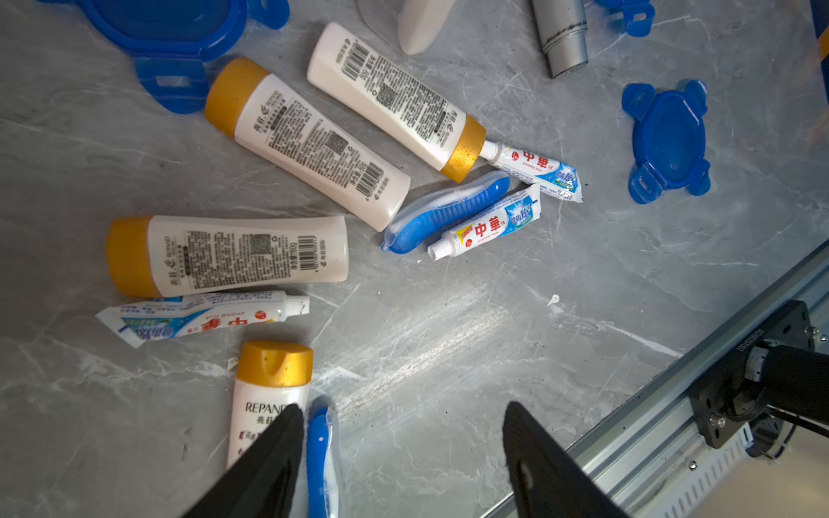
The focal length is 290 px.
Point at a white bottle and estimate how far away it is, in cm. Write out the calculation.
Position in the image: (254, 106)
Endpoints: (288, 171), (326, 117)
Span in the image = √((326 − 288)² + (171 − 117)²) = 66 px
Physical span ≈ 3.7 cm
Distance = focal length × physical span ÷ span in the image = 290 × 3.7 ÷ 66 = 16.3 cm
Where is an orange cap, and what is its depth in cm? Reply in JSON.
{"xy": [128, 251], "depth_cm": 14.6}
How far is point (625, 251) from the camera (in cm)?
27.3
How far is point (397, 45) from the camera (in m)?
0.21
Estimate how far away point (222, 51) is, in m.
0.17
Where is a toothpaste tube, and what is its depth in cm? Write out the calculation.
Position in the image: (159, 319)
Endpoints: (200, 294), (206, 330)
Span in the image = √((206 − 200)² + (330 − 294)²) = 36 px
Physical span ≈ 1.9 cm
Distance = focal length × physical span ÷ span in the image = 290 × 1.9 ÷ 36 = 15.3 cm
